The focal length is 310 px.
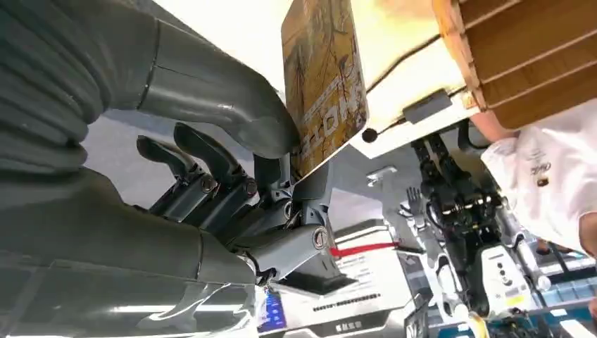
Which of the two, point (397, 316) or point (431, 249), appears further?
point (397, 316)

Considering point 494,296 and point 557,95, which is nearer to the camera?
point 557,95

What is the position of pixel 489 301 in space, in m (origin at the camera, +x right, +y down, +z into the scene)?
(1.087, 0.741, 1.719)

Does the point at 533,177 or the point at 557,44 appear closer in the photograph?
the point at 557,44

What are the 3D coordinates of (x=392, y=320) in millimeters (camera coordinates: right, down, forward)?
(2135, 3417, 6915)

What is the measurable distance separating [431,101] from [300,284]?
100.8cm

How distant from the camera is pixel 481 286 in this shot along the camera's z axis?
1768 millimetres

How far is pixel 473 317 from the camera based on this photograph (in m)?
1.794

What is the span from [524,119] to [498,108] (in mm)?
22

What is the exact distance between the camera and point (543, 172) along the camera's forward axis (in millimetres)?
884

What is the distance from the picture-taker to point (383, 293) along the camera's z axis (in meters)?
7.088

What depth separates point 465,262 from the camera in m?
1.869

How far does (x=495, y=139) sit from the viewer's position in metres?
1.021

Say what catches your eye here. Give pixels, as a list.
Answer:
- yellow-brown printed card (326, 78)

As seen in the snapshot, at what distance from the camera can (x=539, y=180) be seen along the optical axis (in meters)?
0.891

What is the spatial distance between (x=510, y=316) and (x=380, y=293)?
574.8 cm

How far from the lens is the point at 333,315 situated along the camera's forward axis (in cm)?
744.4

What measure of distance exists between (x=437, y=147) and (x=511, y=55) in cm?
213.5
